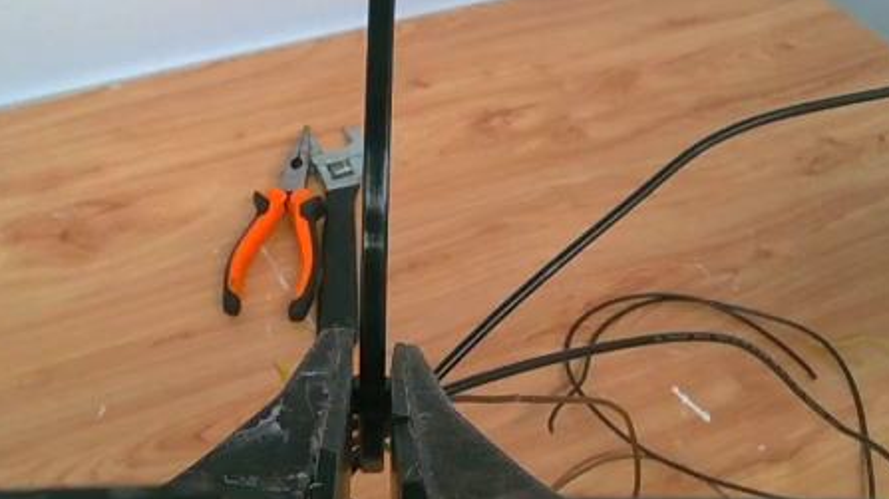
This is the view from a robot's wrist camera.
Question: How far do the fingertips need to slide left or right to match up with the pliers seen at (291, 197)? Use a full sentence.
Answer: In the left-right direction, the pliers seen at (291, 197) is displaced from the claw by 5.8 cm to the left.

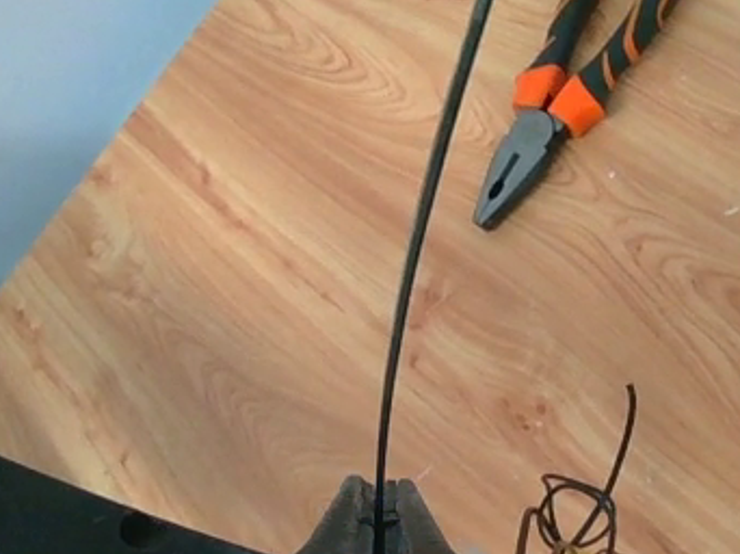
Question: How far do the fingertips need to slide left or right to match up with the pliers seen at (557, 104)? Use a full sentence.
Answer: In the left-right direction, the pliers seen at (557, 104) is displaced from the claw by 9.5 cm to the right.

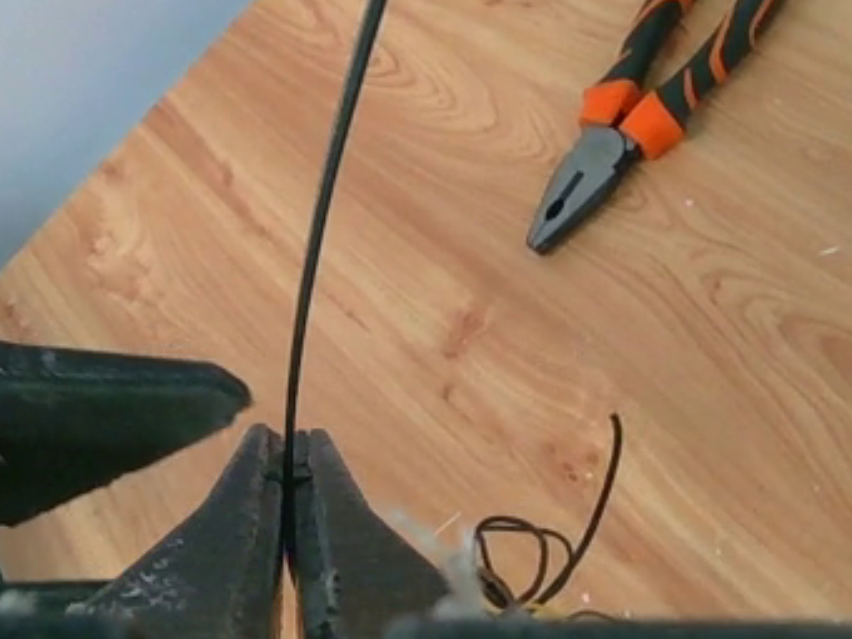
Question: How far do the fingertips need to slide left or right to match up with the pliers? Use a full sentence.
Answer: In the left-right direction, the pliers is displaced from the claw by 16.2 cm to the right.

